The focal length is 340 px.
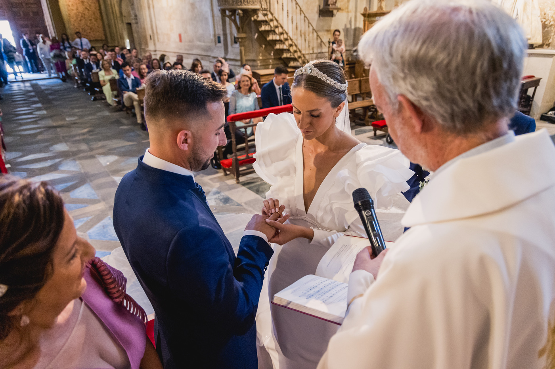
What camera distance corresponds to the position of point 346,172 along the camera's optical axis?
73.1 inches

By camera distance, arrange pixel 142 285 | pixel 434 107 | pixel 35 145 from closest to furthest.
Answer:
pixel 434 107 → pixel 142 285 → pixel 35 145

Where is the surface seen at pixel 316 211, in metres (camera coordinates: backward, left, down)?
(-1.93, -0.23, 0.16)

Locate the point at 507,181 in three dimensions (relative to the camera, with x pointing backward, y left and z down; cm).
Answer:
(-67, -46, -1)

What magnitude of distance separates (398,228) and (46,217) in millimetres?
3607

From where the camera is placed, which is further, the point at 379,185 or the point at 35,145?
the point at 35,145

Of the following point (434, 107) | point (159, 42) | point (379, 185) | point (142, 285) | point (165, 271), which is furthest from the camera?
point (159, 42)

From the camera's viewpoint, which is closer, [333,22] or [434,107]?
[434,107]

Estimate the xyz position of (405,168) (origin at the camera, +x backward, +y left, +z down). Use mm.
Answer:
(-1841, -702, -86)

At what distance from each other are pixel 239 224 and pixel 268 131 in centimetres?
206

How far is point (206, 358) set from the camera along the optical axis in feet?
4.42

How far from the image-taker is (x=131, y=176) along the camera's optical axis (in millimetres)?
1312

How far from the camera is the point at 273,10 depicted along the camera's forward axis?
1049 cm

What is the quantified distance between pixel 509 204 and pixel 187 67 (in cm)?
1441

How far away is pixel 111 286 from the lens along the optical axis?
1.22 meters

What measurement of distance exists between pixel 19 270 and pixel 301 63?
10857mm

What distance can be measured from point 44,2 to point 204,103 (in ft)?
82.3

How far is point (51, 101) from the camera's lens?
12.1m

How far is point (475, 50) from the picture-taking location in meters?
0.63

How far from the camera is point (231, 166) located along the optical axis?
5.40 meters

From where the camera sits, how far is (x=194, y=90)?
4.12ft

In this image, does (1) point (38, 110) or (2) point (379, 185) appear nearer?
(2) point (379, 185)

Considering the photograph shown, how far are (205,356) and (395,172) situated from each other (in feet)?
4.21
